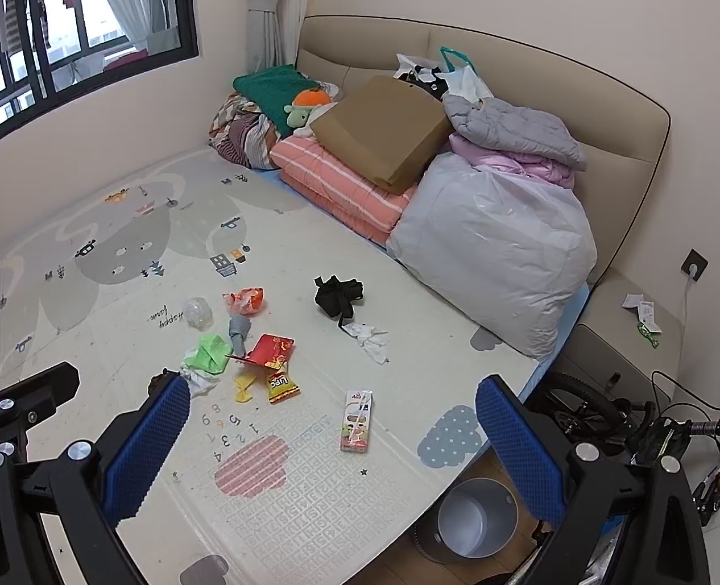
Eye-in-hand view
Which object lies further away from the lens, the bin at column 476, row 518 or the point at column 363, row 20?
the point at column 363, row 20
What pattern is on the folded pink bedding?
It has pale stripes crossing its pinkish-orange fabric.
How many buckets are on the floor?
One bucket
Is the separation between the point at column 223, row 41 and the camera under 3000 mm?
yes
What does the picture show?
A bed covered with a printed mat holds scattered wrappers, cloths and a carton, with bedding and bags piled by the headboard and a gripper's blue-padded jaws in the foreground.
how far away is the drink carton at column 358, row 421 from the camera in this shot
Use mm.
640 mm
